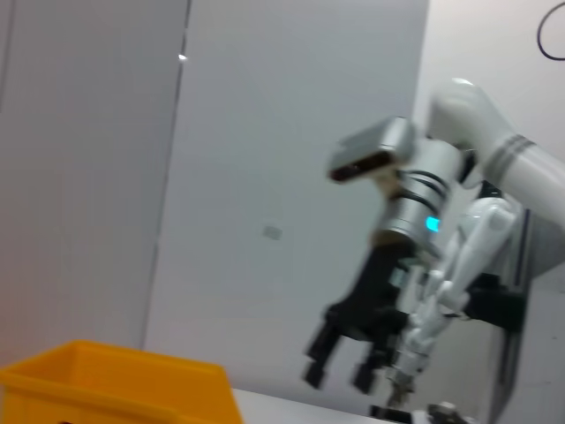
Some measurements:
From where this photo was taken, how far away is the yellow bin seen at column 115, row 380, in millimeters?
617 mm
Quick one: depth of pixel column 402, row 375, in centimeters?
204.8 cm
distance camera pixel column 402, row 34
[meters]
0.870 m
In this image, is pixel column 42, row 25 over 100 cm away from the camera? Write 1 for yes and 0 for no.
0
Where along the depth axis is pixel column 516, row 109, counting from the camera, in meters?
2.245 m
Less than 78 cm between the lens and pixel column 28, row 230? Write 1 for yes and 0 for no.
1
